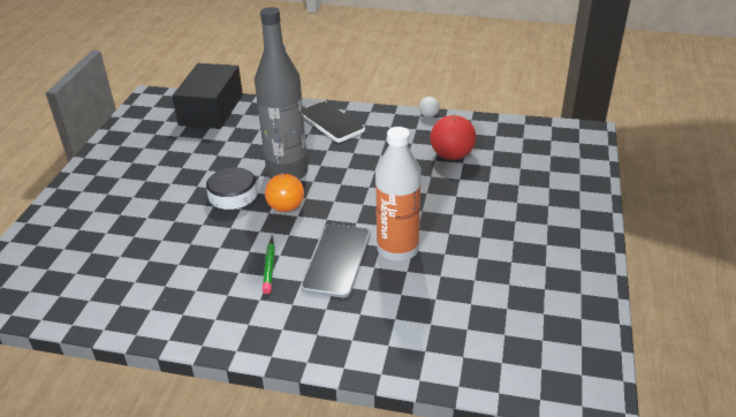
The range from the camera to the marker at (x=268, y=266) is 3.7 feet.
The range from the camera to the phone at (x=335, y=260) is 3.7 feet.
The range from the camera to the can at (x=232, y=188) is 4.1 feet.
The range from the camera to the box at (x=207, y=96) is 4.7 feet.
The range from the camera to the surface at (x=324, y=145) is 4.6 feet.
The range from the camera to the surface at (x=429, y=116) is 4.8 feet.
